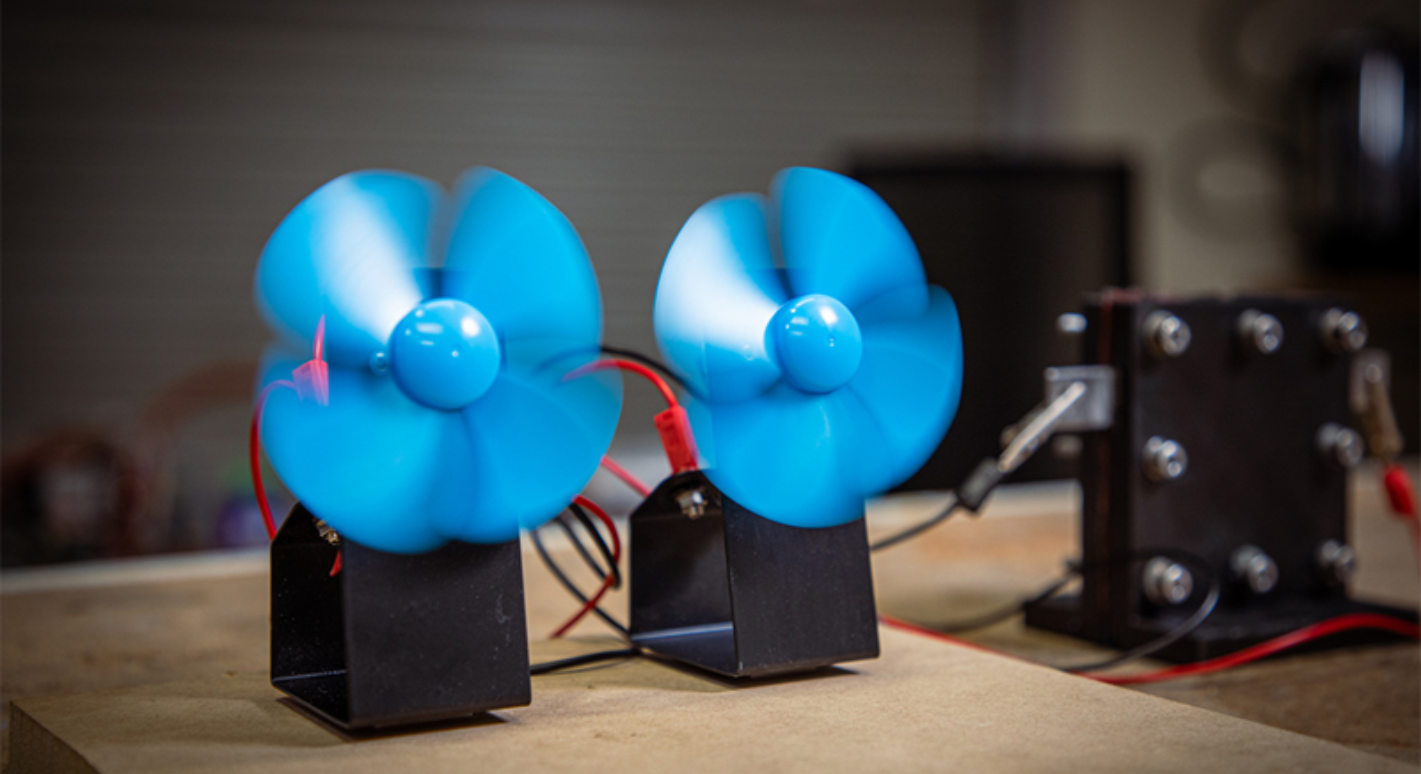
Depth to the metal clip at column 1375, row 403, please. 27.1in
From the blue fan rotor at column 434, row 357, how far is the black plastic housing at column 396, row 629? 2.7in
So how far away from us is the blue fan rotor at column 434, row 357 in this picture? 17.4in
